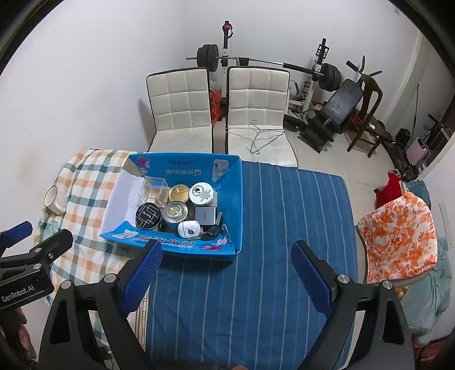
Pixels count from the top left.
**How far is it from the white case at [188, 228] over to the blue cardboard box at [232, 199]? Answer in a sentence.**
The real-world distance between the white case and the blue cardboard box is approximately 127 millimeters.

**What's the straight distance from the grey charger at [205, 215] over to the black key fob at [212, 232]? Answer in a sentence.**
Measured point to point, the grey charger and the black key fob are 54 millimeters apart.

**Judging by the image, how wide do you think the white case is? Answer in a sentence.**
For the white case, the width is 59 millimeters.

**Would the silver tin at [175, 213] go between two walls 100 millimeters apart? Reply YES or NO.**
YES

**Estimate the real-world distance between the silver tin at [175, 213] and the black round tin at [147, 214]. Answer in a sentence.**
Measured point to point, the silver tin at [175, 213] and the black round tin at [147, 214] are 90 millimeters apart.

